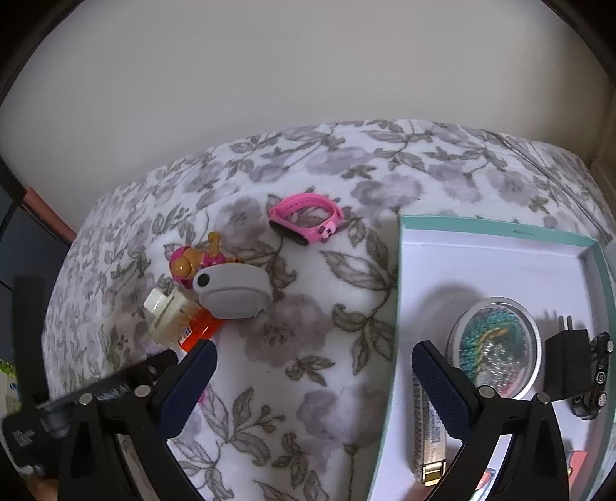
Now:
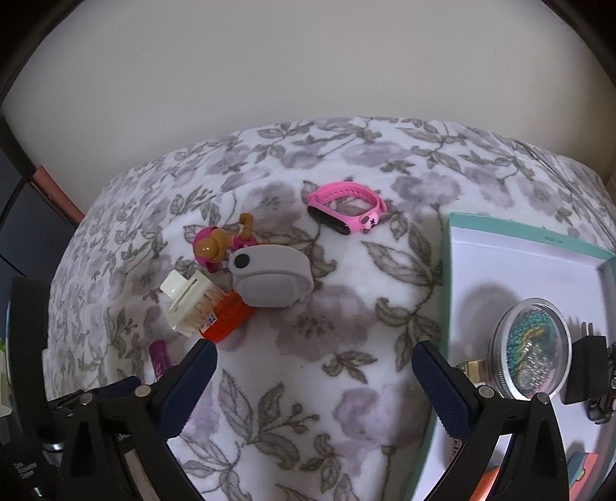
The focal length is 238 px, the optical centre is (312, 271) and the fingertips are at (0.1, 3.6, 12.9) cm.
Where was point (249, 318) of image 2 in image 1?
[221, 329]
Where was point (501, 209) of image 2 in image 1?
[467, 204]
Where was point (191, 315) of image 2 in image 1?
[170, 329]
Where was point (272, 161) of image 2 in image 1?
[242, 176]
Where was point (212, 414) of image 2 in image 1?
[195, 416]
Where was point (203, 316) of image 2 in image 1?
[180, 329]
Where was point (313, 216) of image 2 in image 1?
[275, 229]
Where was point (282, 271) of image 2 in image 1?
[241, 287]
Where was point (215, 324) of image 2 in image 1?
[191, 336]
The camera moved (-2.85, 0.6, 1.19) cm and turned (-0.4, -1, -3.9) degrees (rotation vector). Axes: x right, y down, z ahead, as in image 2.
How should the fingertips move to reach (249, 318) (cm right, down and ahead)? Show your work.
In image 1: (221, 329)
Lens distortion: too large to triangulate
Estimated depth ~ 18.1 cm
Right of the camera ~ -5.0 cm
Down from the camera ~ 3.7 cm
From the fingertips = (right, down, depth) - fingertips = (-5.0, 3.7, 18.1) - (0.1, 3.6, 12.9) = (-5.1, 0.1, 5.2) cm
If I closed now, would that point be between the fingertips? no
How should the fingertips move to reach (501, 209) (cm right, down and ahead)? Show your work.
In image 1: (467, 204)
Lens distortion: too large to triangulate
Estimated depth ~ 17.1 cm
Right of the camera ~ 18.4 cm
Down from the camera ~ -6.1 cm
From the fingertips = (right, down, depth) - fingertips = (18.4, -6.1, 17.1) - (0.1, 3.6, 12.9) = (18.3, -9.7, 4.2) cm
If I closed now, would that point be between the fingertips? no
